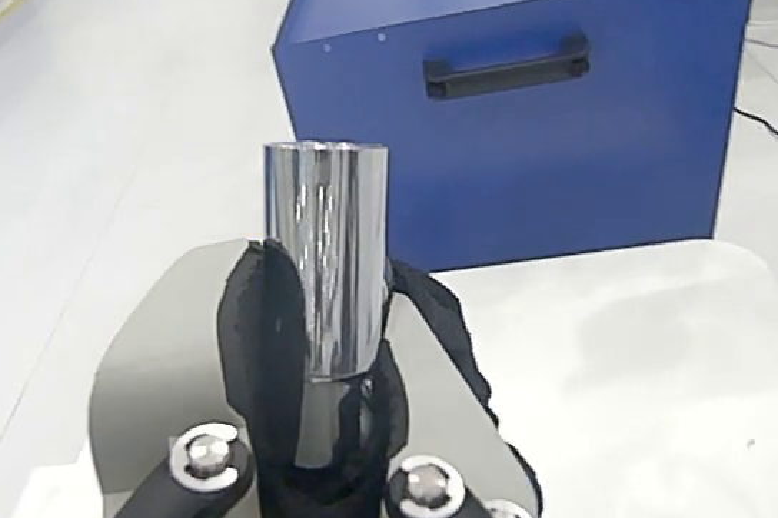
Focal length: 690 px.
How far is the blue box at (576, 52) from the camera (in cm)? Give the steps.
True span ≈ 40.1 cm
Endpoints: (281, 89), (743, 32)
Span in the image = √((743 - 281)² + (89 - 32)²) = 466 px
Depth = focal length · true span / span in the image = 690 · 40.1 / 466 = 59.4 cm
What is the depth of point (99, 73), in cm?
315.6
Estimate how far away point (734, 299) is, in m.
0.556
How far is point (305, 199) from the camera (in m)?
0.109
